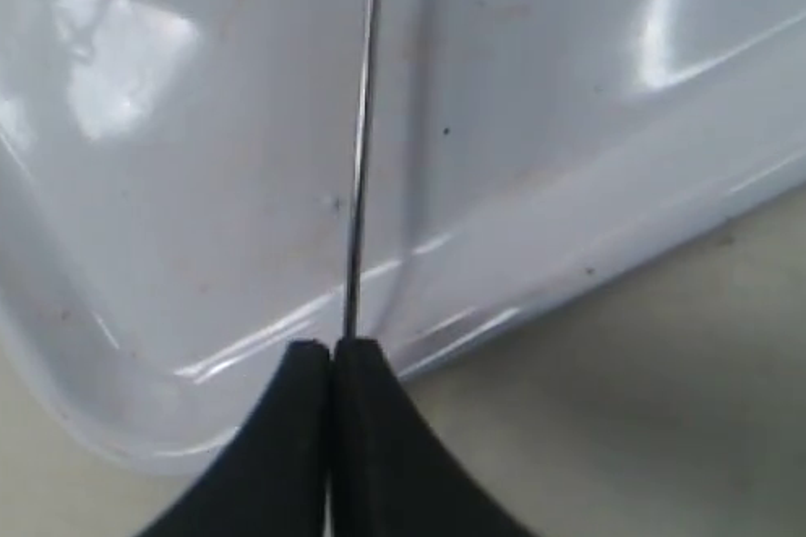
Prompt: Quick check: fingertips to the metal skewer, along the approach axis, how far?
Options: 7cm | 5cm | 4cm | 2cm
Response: 4cm

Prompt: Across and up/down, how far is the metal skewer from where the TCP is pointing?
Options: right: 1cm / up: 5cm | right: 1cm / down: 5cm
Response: right: 1cm / up: 5cm

